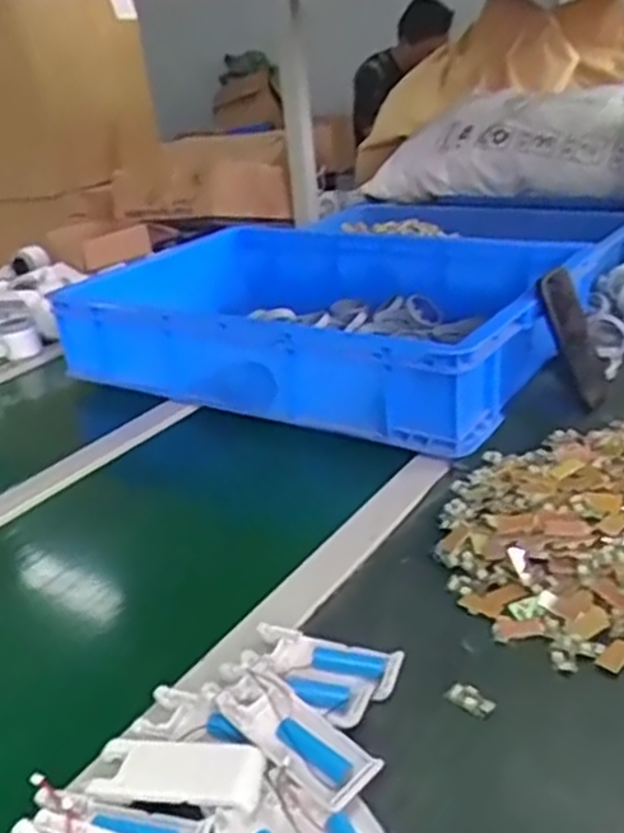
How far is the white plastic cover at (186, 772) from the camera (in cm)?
48.3
